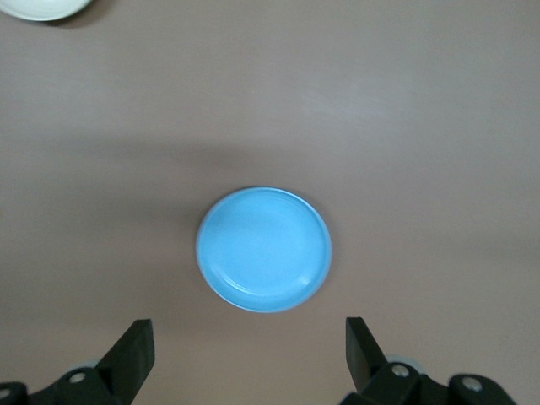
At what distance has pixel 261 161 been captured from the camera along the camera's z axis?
0.482 m

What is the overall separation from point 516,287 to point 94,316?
2.266ft

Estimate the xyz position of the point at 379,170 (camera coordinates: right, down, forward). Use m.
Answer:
(0.158, -0.049, 0.480)

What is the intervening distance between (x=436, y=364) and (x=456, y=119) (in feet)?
1.321

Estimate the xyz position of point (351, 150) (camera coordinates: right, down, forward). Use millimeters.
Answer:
(116, -78, 475)

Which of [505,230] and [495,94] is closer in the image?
[495,94]

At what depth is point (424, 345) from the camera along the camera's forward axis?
54.0cm

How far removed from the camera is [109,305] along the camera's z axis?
540 mm

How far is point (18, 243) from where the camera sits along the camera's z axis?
52.0 cm

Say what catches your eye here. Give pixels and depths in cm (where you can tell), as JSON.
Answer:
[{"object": "blue plate", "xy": [263, 249], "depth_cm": 50.5}, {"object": "cream plate", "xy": [38, 6]}]

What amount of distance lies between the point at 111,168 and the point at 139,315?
0.814 feet

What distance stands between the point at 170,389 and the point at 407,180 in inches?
21.03

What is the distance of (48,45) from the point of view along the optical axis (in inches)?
17.84

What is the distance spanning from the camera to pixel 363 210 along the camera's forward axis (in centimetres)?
49.4

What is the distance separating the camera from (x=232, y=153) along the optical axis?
480 millimetres

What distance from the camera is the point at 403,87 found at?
45.4cm

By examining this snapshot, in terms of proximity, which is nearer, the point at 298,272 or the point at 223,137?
the point at 223,137

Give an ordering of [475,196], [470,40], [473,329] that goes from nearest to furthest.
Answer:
[470,40]
[475,196]
[473,329]
